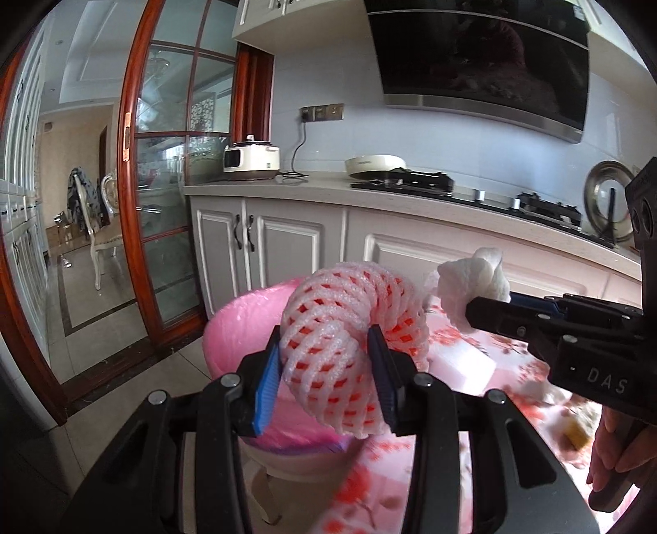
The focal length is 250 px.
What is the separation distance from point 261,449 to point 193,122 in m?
1.412

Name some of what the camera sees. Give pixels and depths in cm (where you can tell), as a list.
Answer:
- pink foam fruit net (349, 325)
- pink bag (242, 325): 35.5 cm
- white wad (472, 284): 12.5 cm

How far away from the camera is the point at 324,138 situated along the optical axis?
1192 millimetres

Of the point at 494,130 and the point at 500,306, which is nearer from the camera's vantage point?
the point at 500,306

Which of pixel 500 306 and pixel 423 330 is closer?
pixel 500 306

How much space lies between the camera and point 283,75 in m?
1.164

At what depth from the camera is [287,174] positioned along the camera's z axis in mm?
1238

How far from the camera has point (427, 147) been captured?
971 mm

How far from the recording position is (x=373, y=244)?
0.647 metres

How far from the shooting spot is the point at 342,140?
3.783 ft

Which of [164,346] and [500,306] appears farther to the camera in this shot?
[164,346]

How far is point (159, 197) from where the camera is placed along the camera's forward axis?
1001mm

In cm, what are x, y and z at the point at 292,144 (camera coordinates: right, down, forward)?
(-20.1, -70.7, 129.2)

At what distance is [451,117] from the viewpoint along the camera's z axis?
862mm

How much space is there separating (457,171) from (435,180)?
37.3cm

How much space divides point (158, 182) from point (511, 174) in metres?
1.607

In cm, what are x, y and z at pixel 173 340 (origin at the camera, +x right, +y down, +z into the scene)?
(-84.4, 38.4, 116.4)

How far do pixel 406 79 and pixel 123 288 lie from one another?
2.446 metres
